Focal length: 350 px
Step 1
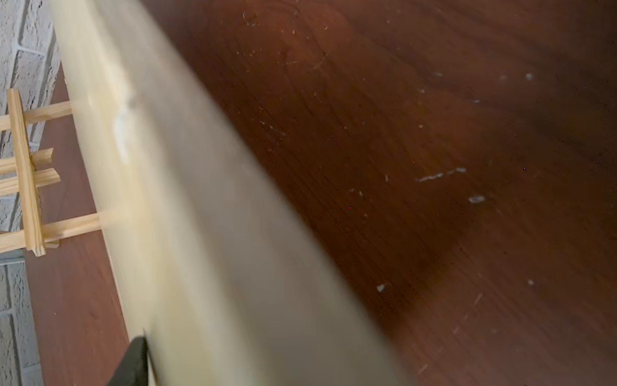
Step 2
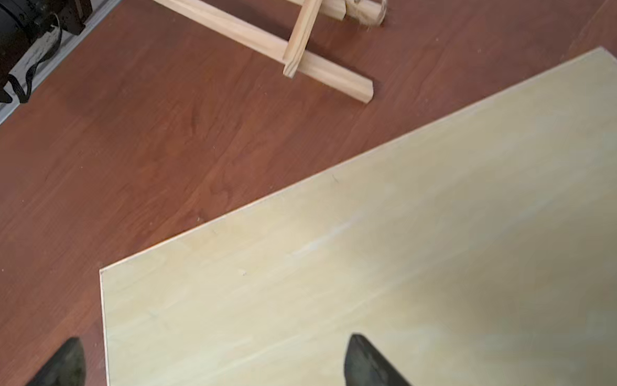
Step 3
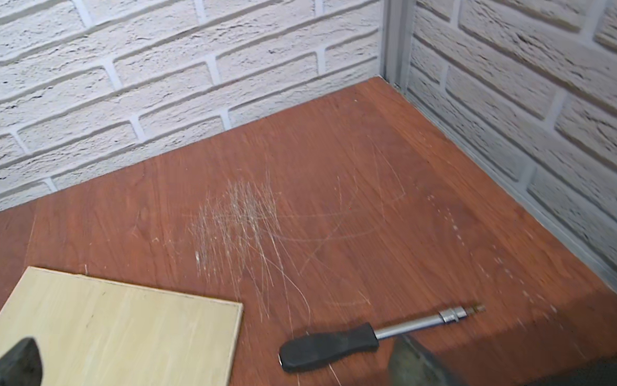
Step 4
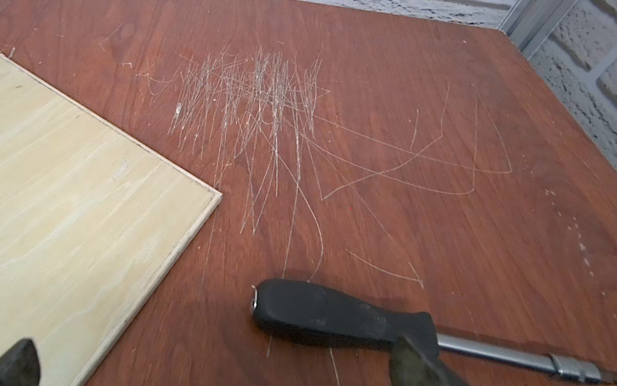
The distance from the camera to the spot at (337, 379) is 17.9 cm.
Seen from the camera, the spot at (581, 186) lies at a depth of 32.0 cm.
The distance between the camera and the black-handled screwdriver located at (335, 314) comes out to 17.9 cm.
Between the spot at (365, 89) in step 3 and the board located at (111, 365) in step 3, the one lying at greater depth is the spot at (365, 89) in step 3.
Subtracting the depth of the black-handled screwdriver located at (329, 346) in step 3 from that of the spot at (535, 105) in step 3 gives 7.7 cm.
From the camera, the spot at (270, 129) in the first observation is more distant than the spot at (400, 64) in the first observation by 4.6 cm.
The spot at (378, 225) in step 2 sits 29.6 cm from the camera.
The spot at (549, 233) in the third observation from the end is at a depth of 28.3 cm.
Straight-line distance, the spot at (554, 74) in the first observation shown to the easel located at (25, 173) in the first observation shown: 41.1 cm.
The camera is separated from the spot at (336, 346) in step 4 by 18.4 cm.
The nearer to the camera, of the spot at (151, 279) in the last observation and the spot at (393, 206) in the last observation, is the spot at (151, 279) in the last observation.
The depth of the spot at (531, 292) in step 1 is 15.3 cm.
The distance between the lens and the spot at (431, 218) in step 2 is 29.4 cm.
